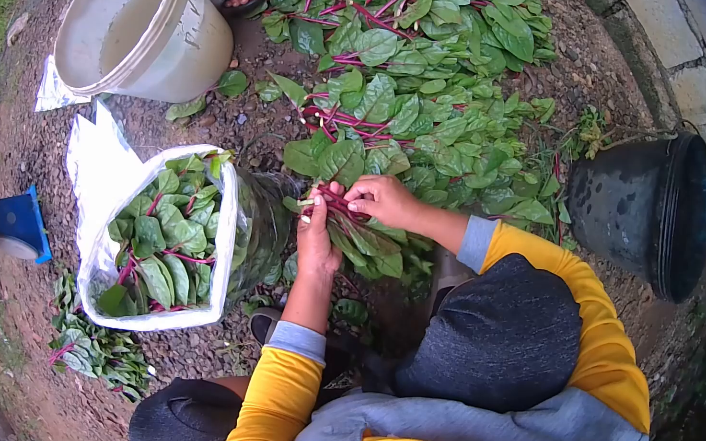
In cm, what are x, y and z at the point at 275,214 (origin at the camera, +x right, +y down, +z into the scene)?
(-13.3, -1.0, 49.6)

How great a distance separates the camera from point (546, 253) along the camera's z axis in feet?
0.990

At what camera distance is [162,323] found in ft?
1.094

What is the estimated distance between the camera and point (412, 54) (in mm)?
501

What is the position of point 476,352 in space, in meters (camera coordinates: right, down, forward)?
(0.098, 0.101, 0.198)

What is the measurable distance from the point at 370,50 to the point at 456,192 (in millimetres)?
324

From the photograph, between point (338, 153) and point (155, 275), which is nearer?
point (155, 275)

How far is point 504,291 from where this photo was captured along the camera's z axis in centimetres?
21.7

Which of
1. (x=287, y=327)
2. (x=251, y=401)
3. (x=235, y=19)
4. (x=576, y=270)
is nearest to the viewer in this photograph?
(x=576, y=270)

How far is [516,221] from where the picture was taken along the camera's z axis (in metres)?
0.582

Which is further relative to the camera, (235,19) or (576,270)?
(235,19)

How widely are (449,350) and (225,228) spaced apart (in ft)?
0.922

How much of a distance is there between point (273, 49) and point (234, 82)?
11.4cm

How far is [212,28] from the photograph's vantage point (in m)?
0.421

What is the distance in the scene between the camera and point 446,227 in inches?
15.73

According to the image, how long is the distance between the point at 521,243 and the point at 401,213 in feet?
0.564

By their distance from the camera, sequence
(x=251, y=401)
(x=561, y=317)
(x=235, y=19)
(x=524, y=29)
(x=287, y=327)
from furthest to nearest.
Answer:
(x=235, y=19), (x=524, y=29), (x=287, y=327), (x=251, y=401), (x=561, y=317)

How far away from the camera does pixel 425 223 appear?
404 mm

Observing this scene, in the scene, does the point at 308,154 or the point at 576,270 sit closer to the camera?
the point at 576,270

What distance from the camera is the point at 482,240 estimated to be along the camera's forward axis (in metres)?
0.361

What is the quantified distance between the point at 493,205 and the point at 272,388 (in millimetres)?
536

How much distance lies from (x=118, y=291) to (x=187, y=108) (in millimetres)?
408

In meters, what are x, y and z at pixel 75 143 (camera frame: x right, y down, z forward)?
(-0.781, -0.219, 0.537)
